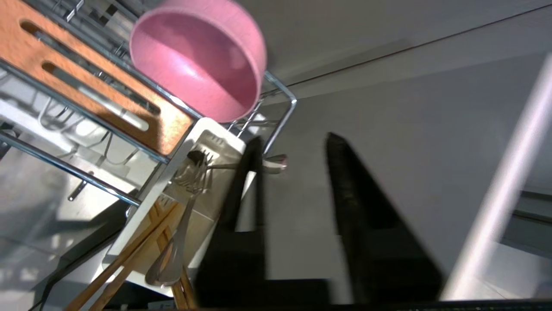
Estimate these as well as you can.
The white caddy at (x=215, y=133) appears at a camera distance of 334 mm.
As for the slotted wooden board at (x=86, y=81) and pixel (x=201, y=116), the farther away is pixel (x=201, y=116).
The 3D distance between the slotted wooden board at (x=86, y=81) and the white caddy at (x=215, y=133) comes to 136 mm.
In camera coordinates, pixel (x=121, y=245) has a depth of 293 mm.
